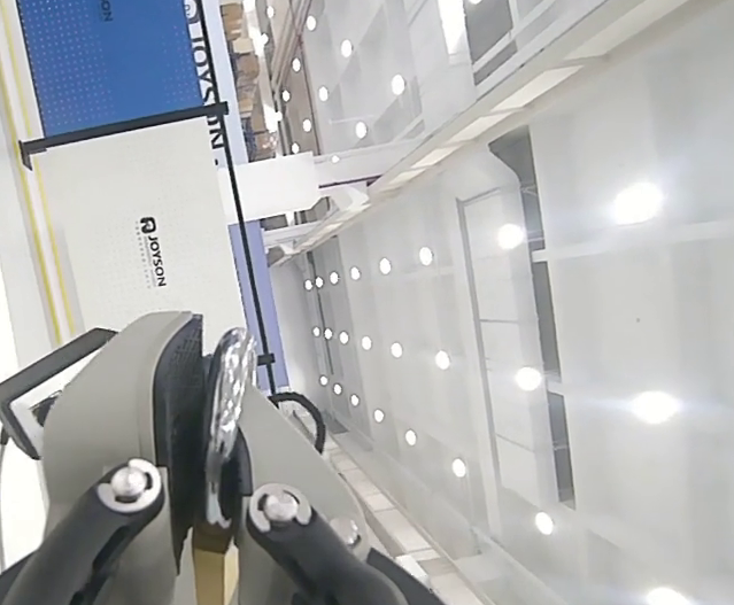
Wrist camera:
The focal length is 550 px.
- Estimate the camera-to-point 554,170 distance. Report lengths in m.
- The depth is 6.95 m.
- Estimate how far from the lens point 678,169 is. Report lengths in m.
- It's about 5.76 m away.
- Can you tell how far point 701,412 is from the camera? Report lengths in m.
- I'd estimate 5.80 m.
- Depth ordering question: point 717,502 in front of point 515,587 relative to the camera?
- yes
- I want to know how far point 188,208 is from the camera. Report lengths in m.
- Its depth is about 3.05 m.
